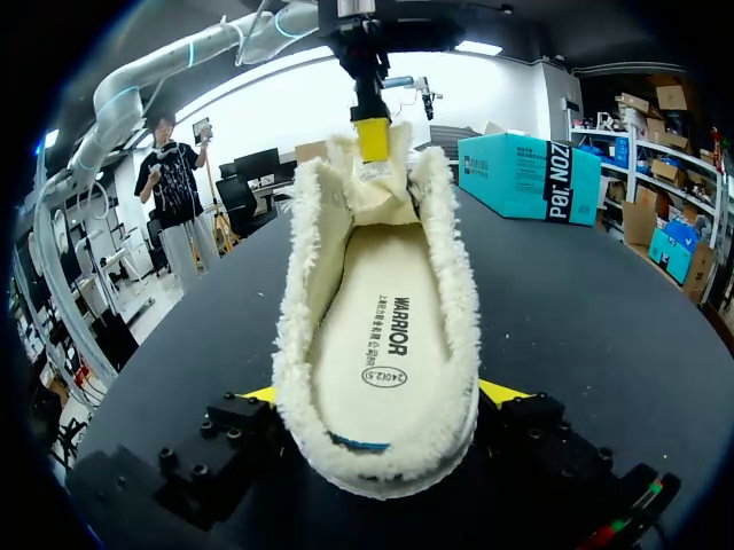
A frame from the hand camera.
Operator: Please tell me the depth of the spot at 323,125 as seen from the camera. I need it in cm. Leave out the unit.
Robot: 257.0
Operator: What's the range from the camera to the spot at 266,305 (cm)? Leave out the unit.
Robot: 19.2
Operator: How far is the spot at 266,305 away from the spot at 323,125 (cm)? Leave out the unit.
Robot: 331.9
Operator: Along the viewing direction, how far away is the spot at 450,95 (cm)? Leave out the unit.
Robot: 222.4
Operator: How far is the spot at 377,423 from me, looking through this camera (cm)? Leave out the unit.
Robot: 6.6
Operator: In this picture, how far from the camera is the spot at 535,283 (cm)? Leave out the unit.
Robot: 18.5
Operator: Give me the depth of the spot at 551,202. I need it in cm. Leave out the unit.
Robot: 32.1
Operator: Depth estimate for the spot at 528,170, please. I need it in cm. Leave out the unit.
Robot: 29.9
